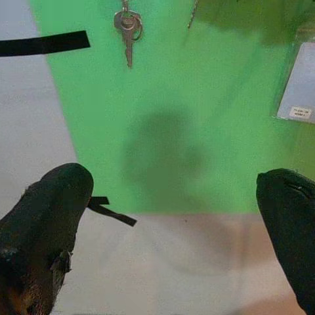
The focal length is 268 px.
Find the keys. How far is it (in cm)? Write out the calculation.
Location: (128, 27)
Edges: (121, 35), (142, 28)
Size in the image = sqrt((142 - 121)^2 + (35 - 28)^2) = 22 px
Actual size: about 2.1 cm
Distance from the camera = focal length * actual size / size in the image = 268 * 2.1 / 22 = 25.6 cm
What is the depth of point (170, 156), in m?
0.340
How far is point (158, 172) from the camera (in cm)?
35.7
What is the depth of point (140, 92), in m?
0.294
